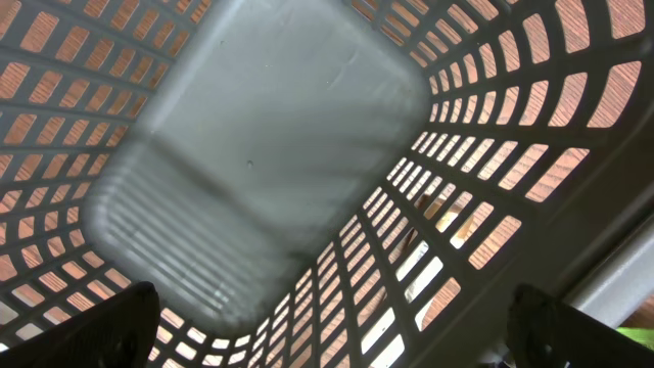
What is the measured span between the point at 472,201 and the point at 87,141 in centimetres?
32.1

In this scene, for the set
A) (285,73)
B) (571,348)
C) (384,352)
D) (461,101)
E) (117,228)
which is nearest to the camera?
(571,348)

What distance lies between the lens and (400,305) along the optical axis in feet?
0.565

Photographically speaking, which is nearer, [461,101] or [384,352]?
[384,352]

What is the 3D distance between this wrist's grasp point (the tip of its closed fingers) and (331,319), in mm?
150

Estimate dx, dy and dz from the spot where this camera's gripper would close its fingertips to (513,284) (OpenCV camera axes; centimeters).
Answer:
(6.7, 0.2, 2.3)

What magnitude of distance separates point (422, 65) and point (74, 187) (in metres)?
0.355

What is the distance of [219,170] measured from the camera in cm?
35.1

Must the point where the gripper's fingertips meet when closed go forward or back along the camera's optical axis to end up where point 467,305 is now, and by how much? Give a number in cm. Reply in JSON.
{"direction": "forward", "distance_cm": 3.5}

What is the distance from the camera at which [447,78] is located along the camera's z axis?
0.280 meters

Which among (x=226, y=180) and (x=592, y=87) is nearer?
(x=592, y=87)

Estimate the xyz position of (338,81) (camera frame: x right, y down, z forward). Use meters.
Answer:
(0.010, -0.105, 0.335)

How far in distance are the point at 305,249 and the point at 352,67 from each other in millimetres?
196

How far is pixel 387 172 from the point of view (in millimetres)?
334

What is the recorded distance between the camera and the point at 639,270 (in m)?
0.094

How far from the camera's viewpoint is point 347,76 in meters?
0.334

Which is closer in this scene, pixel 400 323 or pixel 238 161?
pixel 400 323

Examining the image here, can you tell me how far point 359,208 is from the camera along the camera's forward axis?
1.122ft

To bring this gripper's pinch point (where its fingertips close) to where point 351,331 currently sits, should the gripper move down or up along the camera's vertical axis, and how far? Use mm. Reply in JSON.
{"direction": "down", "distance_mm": 54}

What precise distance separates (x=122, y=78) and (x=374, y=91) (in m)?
0.230

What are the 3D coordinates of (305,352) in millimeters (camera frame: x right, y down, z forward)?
(-16, 118, 233)

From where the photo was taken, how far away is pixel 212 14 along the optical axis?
32.0 centimetres

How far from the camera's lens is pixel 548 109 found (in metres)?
0.162

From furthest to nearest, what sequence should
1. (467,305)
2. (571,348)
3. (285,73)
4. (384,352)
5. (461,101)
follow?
(285,73) → (461,101) → (384,352) → (467,305) → (571,348)

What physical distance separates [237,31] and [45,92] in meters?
0.170

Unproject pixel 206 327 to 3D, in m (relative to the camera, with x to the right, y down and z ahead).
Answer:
(-0.135, 0.159, 0.368)

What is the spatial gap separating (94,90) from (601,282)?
0.337 m
